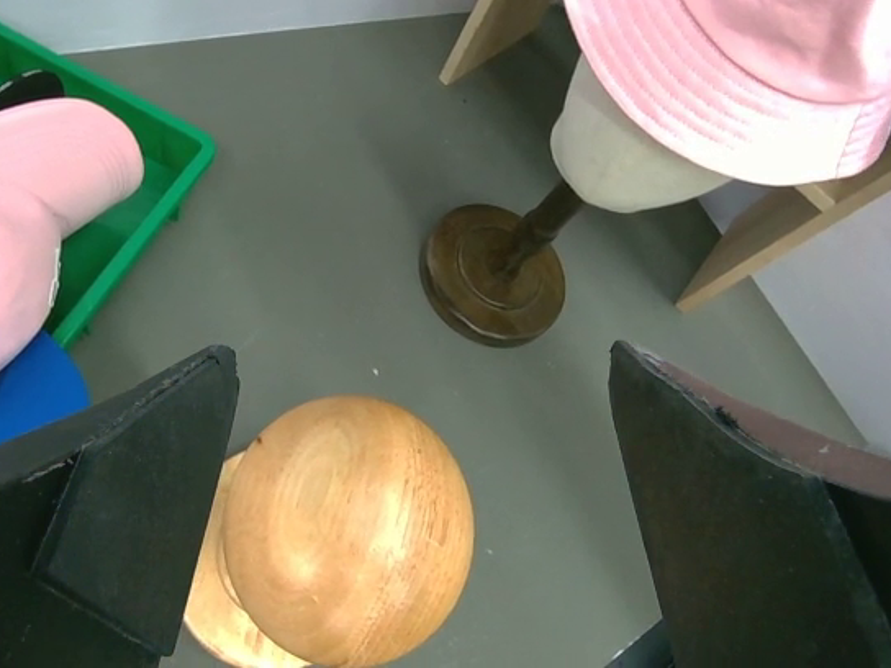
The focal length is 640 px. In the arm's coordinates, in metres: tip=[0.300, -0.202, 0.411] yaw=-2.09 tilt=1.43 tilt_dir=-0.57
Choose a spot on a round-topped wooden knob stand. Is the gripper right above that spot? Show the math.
Round-topped wooden knob stand: at (336, 554)
Going straight down, the gripper lands at: (299, 501)
Offset right in the image ≈ 0.017 m
Offset up in the image ≈ -0.020 m
Image right, in the arm's axes = (cos(yaw), sin(yaw)) = (cos(-2.09), sin(-2.09)) = (-0.496, -0.868)
Image up, in the arm's axes = (-sin(yaw), cos(yaw)) = (0.868, -0.496)
Move = offset right · image right + offset up · image up = 0.017 · (-0.496, -0.868) + (-0.020) · (0.868, -0.496) = (-0.026, -0.005) m
Target = tip + move = (0.300, -0.202) + (-0.026, -0.005) = (0.274, -0.207) m
Length of the move = √((-0.026)² + (-0.005)²) = 0.026 m
Lined up (within 0.02 m)? 0.026 ≥ 0.02, so no
